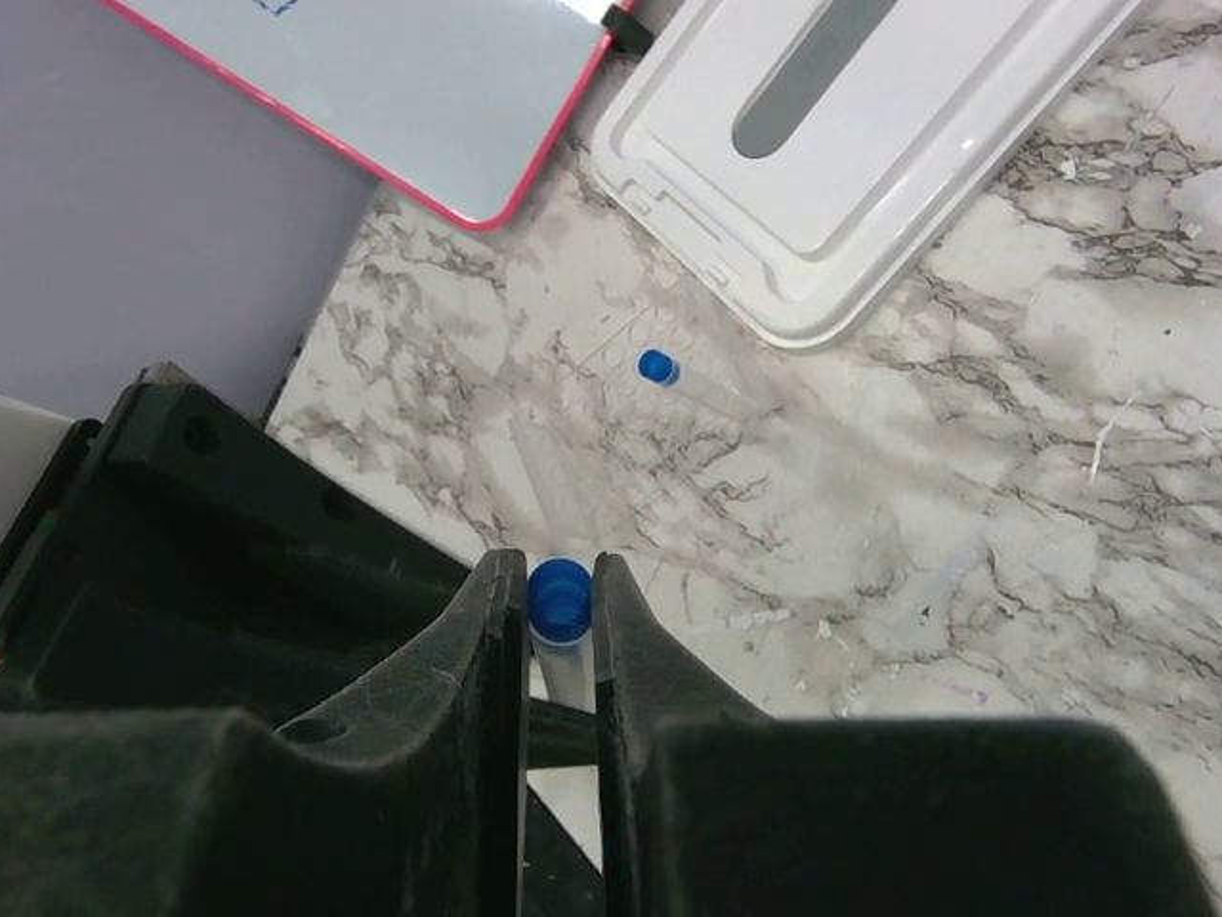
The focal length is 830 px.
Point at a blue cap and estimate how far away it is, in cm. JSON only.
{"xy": [562, 583], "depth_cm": 14.4}
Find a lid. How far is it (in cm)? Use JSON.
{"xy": [816, 119], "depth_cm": 40.4}
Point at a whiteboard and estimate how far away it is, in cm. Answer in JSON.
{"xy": [434, 85], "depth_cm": 49.8}
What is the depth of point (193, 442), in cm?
16.7
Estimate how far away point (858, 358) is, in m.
0.387
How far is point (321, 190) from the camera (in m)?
0.670
